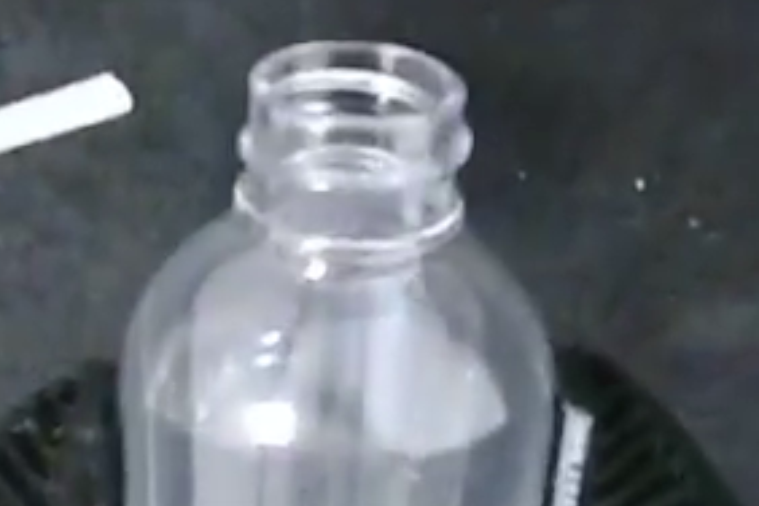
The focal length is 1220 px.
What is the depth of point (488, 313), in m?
0.12
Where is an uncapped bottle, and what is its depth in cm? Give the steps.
Pixel: (332, 257)
Opposite edges: (122, 472), (550, 472)
Apparent size = 550 - 122 = 428 px
Physical size ≈ 4.2 cm
Depth = focal length × physical size / apparent size = 1220 × 4.2 / 428 = 12.0 cm
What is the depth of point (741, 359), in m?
0.14
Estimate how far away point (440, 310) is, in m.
0.11
